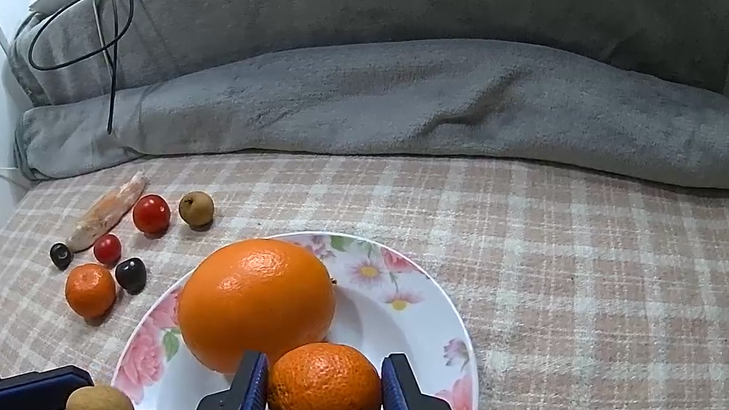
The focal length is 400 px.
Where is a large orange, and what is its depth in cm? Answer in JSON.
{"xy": [266, 296], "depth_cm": 16.2}
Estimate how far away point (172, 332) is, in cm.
20.9
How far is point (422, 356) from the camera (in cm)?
16.9
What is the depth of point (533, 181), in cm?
24.8
